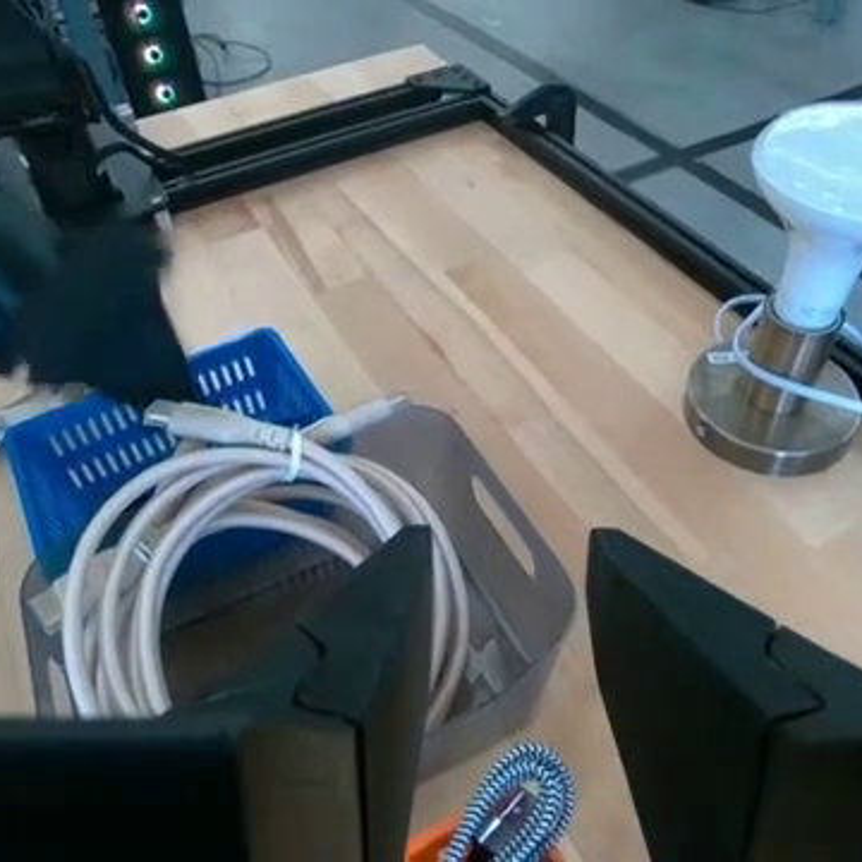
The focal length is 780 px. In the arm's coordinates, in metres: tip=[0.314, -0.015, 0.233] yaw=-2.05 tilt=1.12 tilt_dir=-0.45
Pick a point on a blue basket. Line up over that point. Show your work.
Blue basket: pixel (77, 451)
Where the gripper would land: below the image
Gap right in the image: about -0.227 m
Gap up in the image: about 0.222 m
Image right, in the arm's axes = (cos(yaw), sin(yaw)) = (cos(-2.05), sin(-2.05)) = (-0.461, -0.887)
Image up, in the arm's axes = (-sin(yaw), cos(yaw)) = (0.887, -0.461)
Move = gap right * image right + gap up * image up = -0.227 * (-0.461, -0.887) + 0.222 * (0.887, -0.461) = (0.302, 0.099) m
New position = tip + move = (0.314, -0.015) + (0.302, 0.099) = (0.616, 0.084) m
Distance to move = sqrt(0.302^2 + 0.099^2) = 0.318 m
Lined up already (within 0.02 m)? 0.318 >= 0.02, so no
